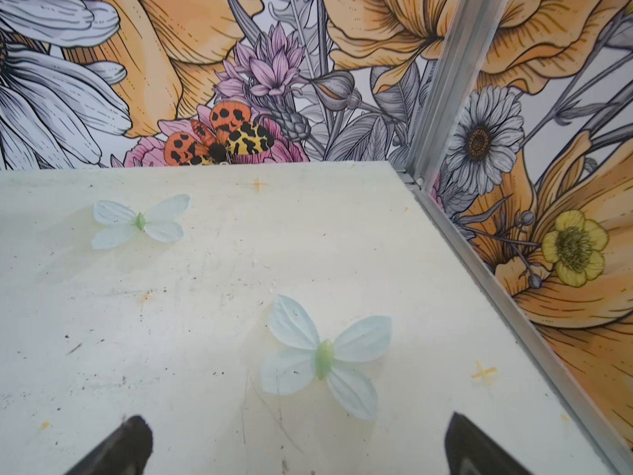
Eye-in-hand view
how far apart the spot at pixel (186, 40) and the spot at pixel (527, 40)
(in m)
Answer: 0.359 metres
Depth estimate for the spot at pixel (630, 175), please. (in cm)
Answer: 25.4 centimetres
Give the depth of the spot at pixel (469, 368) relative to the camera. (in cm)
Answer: 23.4 centimetres
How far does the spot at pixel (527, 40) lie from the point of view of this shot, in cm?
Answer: 33.2 centimetres
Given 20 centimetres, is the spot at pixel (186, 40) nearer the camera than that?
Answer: nope
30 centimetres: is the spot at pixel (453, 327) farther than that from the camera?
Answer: nope
